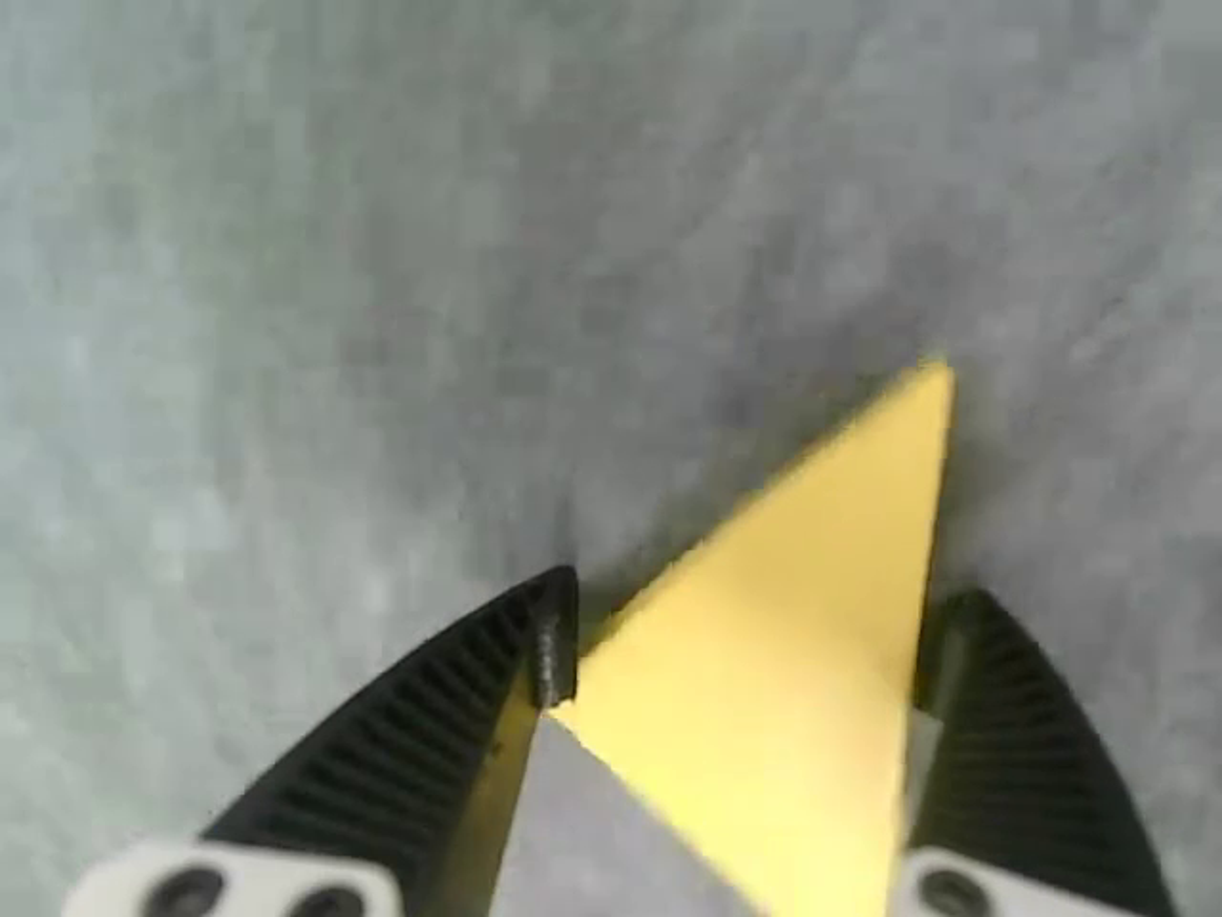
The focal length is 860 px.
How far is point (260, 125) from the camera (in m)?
0.101
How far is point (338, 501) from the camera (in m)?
0.121
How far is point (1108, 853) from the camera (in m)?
0.076
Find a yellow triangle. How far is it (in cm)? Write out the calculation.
Position in the image: (745, 688)
Endpoints: (624, 611), (913, 645)
Apparent size = √((913 − 624)² + (645 − 611)²) = 291 px
True size ≈ 3.7 cm
Distance from the camera = focal length × true size ÷ apparent size = 860 × 3.7 ÷ 291 = 10.9 cm
